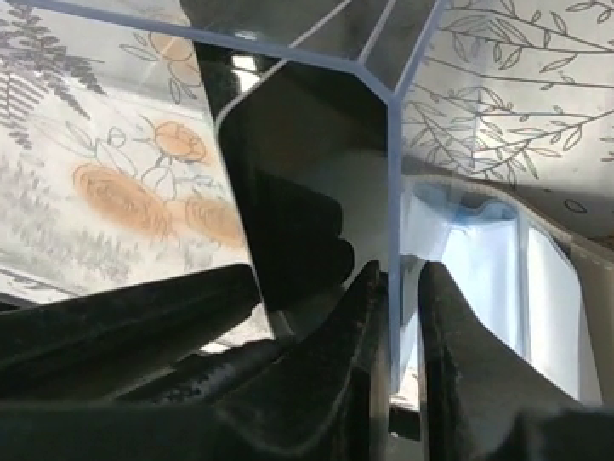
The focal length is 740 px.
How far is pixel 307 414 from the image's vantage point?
76mm

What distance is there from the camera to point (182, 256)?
0.970ft

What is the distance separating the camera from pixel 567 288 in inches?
7.24

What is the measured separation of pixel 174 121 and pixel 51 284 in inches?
7.40

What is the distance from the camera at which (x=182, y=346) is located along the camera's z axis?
0.406ft

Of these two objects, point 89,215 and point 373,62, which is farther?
point 89,215

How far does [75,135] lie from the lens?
0.25 metres

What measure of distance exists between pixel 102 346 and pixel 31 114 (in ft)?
0.55

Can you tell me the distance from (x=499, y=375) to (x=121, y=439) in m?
0.06

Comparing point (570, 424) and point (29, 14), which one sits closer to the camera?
point (570, 424)

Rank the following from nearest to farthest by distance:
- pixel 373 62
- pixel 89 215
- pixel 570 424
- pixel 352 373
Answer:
1. pixel 570 424
2. pixel 352 373
3. pixel 373 62
4. pixel 89 215

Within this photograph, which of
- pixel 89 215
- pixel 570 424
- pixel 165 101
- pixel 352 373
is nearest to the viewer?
pixel 570 424

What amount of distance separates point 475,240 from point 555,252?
2.4 cm

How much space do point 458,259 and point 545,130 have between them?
0.05 meters

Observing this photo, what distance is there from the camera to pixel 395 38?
11.5cm

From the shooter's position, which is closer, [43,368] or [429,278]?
[43,368]

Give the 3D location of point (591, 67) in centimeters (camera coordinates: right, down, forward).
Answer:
(5.9, -3.4, 14.5)

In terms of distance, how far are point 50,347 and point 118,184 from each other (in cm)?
17.0

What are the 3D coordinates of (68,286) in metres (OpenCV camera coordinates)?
(-0.112, 0.026, 0.374)

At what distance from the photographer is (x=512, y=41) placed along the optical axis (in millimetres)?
148

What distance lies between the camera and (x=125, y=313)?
113 mm

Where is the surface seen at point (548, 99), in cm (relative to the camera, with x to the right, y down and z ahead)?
(5.4, -2.9, 15.7)

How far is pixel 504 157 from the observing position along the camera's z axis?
177 millimetres
